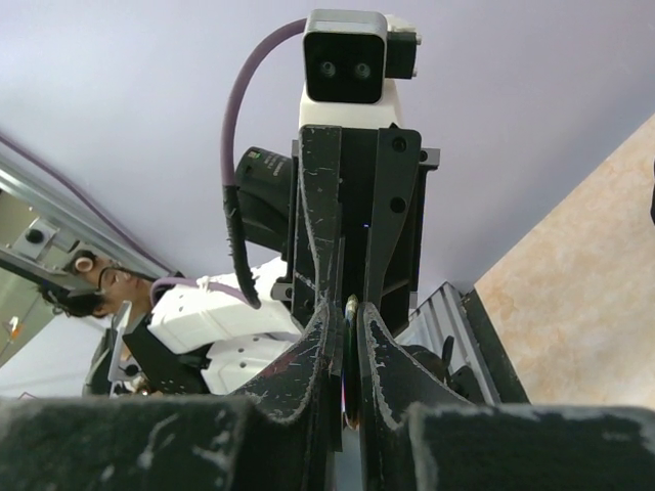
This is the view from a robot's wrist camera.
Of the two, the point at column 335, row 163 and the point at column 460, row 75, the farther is the point at column 460, row 75.
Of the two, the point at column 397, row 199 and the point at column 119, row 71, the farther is the point at column 119, row 71.
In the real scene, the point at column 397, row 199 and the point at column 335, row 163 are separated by 4 cm, point to point.
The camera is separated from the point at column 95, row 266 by 75 cm.
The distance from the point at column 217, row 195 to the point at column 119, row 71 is 22 cm.
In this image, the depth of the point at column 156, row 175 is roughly 71 cm.
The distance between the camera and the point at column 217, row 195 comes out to 71 cm.
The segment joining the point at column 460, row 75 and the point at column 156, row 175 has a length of 48 cm.
